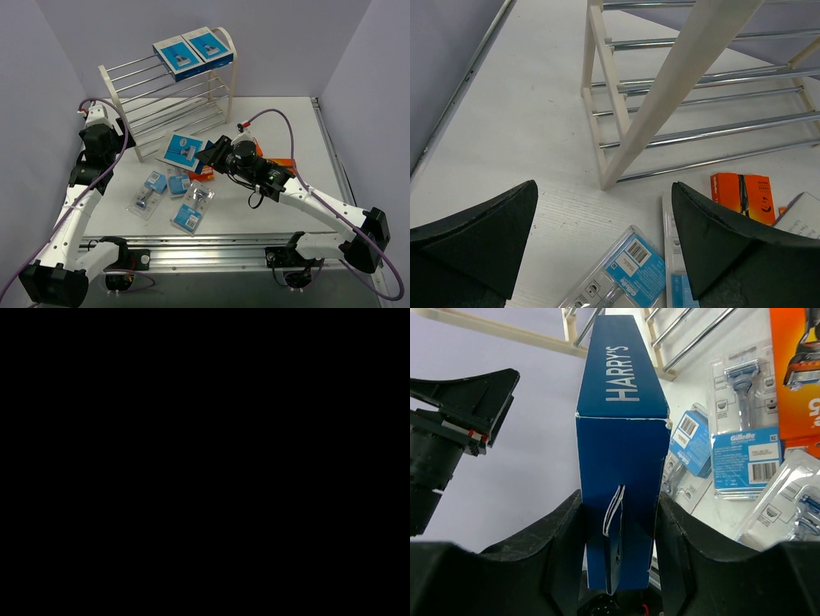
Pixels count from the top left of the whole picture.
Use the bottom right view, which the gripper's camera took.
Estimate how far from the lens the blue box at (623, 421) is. 9.6 cm
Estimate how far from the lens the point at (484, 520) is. 65.3 cm
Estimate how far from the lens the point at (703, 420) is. 40.7 cm
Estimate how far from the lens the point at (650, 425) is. 9.6 cm
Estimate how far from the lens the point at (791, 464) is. 29.3 cm
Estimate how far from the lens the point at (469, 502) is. 63.0 cm
